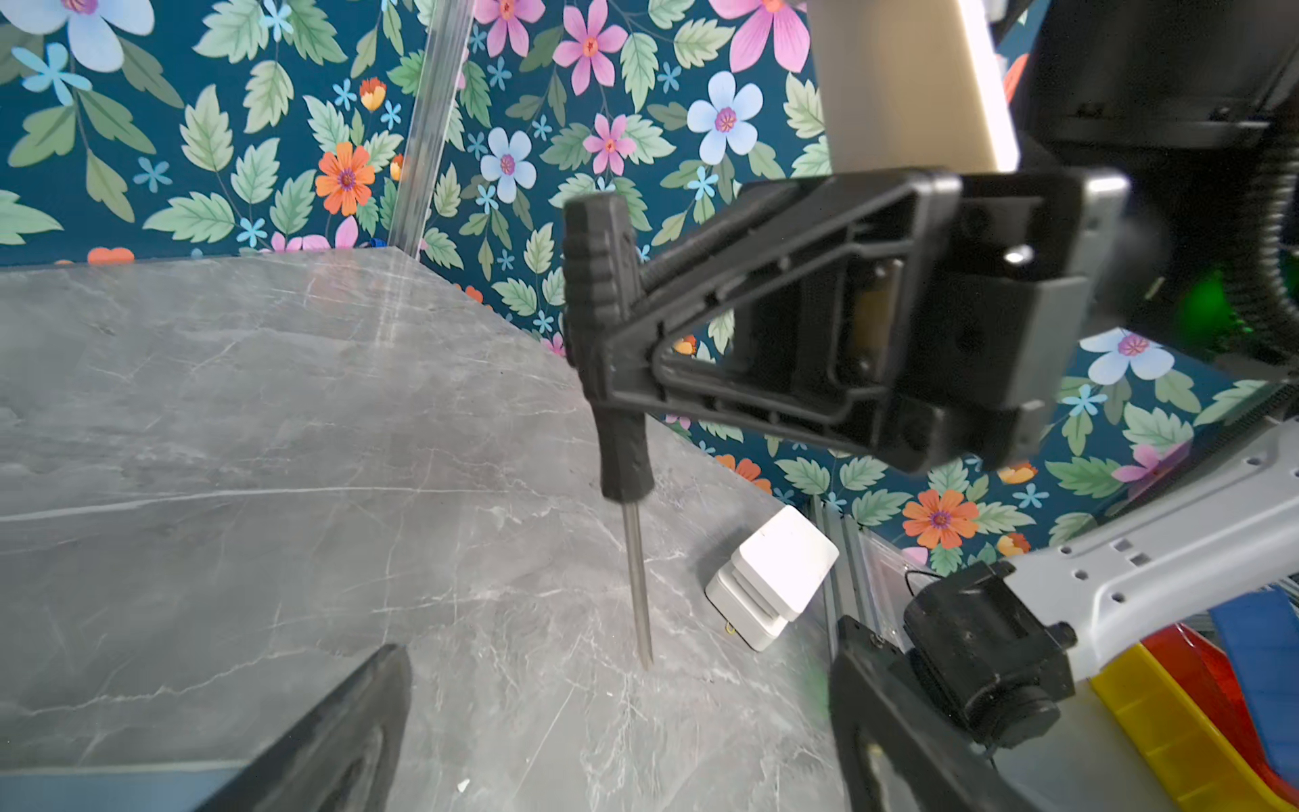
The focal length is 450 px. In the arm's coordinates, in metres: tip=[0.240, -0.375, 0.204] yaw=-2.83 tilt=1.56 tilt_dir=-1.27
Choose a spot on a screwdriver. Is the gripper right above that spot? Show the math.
Screwdriver: at (605, 331)
Where the gripper would land: below the picture
Offset right in the picture ~ -0.026 m
Offset up in the picture ~ 0.041 m
Picture right, in the arm's axes = (cos(yaw), sin(yaw)) = (cos(-2.83), sin(-2.83)) = (-0.952, -0.307)
Picture up, in the arm's axes = (-sin(yaw), cos(yaw)) = (0.307, -0.952)
Move = offset right * picture right + offset up * picture up = -0.026 * (-0.952, -0.307) + 0.041 * (0.307, -0.952) = (0.037, -0.031) m
Goal = tip + move = (0.240, -0.375) + (0.037, -0.031) = (0.277, -0.406) m
Length of the move = sqrt(0.037**2 + (-0.031)**2) = 0.048 m
Lined up (within 0.02 m)? 0.048 >= 0.02, so no
